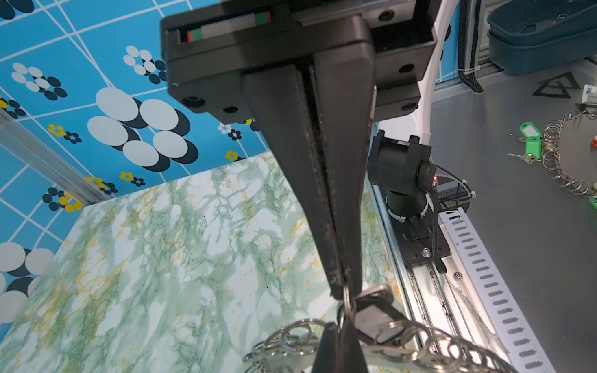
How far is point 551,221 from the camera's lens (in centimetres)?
35.0

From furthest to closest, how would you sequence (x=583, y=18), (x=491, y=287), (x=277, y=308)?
1. (x=583, y=18)
2. (x=277, y=308)
3. (x=491, y=287)

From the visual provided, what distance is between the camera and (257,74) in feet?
0.30

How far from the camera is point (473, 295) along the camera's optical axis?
1.104 ft

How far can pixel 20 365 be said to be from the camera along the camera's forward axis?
0.53 meters

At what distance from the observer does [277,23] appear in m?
0.09

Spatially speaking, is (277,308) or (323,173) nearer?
(323,173)

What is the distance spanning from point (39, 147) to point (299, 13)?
859 millimetres

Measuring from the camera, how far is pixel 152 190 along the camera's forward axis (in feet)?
2.41

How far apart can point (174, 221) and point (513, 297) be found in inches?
24.59

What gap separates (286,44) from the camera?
89 mm

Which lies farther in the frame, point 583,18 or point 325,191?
point 583,18

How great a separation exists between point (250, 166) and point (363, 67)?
0.60 meters

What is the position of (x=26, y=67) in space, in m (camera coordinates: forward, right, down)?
(0.607, -0.519, -0.215)

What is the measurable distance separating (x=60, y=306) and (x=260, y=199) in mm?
401

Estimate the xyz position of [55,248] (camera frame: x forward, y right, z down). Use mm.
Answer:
(732, -556, 133)

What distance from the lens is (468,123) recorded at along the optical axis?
52.2 centimetres

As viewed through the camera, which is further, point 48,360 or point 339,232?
point 48,360

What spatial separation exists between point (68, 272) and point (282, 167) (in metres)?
0.73

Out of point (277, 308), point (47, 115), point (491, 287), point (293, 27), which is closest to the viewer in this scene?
point (293, 27)

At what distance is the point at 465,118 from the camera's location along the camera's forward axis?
21.01 inches

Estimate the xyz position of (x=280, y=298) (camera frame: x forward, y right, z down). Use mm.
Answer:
(433, -23, 161)

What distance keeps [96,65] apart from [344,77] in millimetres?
691
